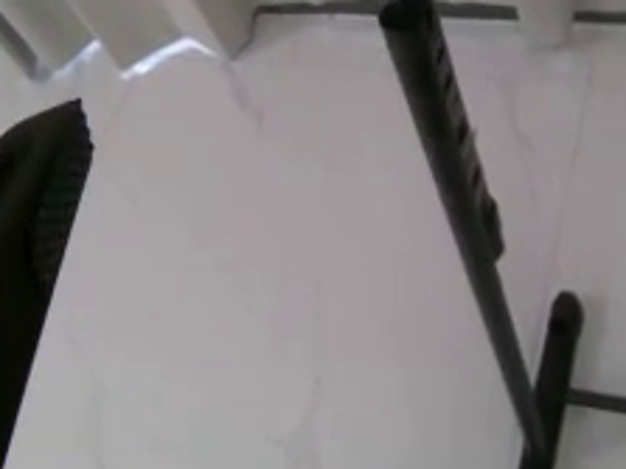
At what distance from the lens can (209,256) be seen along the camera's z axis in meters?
1.399

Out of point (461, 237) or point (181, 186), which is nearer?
point (461, 237)

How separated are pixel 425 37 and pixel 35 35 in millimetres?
1305

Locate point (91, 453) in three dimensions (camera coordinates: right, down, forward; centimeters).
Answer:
(-29.9, 29.5, 129.4)

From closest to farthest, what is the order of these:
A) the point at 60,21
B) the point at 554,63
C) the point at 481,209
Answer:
1. the point at 481,209
2. the point at 554,63
3. the point at 60,21

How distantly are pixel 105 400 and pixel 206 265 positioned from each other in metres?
0.237

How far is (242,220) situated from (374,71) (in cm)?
32.3

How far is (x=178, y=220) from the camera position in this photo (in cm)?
144.9

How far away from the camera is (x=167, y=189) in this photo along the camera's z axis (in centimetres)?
148.6

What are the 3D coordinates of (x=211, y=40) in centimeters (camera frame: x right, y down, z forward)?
(-17.1, -33.5, 157.0)

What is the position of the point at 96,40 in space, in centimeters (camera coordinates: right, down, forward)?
(-37.8, -34.3, 161.4)

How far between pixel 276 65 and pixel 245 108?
9.4 centimetres

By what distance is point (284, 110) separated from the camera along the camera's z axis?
1488mm

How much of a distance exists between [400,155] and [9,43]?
78.6cm

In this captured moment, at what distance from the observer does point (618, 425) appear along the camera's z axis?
3.586 feet

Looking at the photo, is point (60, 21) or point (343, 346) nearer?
point (343, 346)

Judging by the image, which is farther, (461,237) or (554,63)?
(554,63)

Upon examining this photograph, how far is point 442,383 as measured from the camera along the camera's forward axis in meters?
1.187

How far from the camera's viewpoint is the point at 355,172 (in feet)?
4.567

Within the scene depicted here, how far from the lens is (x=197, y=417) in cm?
127.3

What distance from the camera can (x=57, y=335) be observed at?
1.399m

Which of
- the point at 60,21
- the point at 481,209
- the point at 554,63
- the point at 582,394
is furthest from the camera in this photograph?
the point at 60,21

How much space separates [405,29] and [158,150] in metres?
1.078
